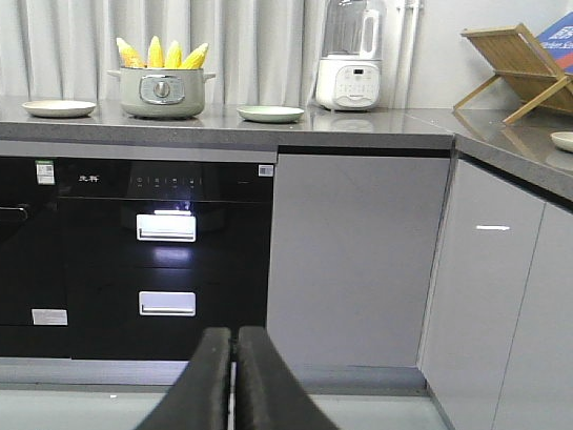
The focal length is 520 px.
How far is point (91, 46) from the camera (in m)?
1.876
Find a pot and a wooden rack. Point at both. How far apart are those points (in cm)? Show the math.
Pot: pixel (150, 91), depth: about 139.0 cm
Wooden rack: pixel (520, 62), depth: about 158.3 cm
Gap in the image plane: about 109.4 cm
Depth gap = 158.3 - 139.0 = 19.3 cm
Distance = sqrt(gap in the image plane^2 + depth gap^2) = sqrt(109.4^2 + 19.3^2) = 111.1 cm
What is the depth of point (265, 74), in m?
1.913
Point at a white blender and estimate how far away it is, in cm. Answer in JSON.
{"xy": [349, 65], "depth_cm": 168.6}
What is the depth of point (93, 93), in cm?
192.9
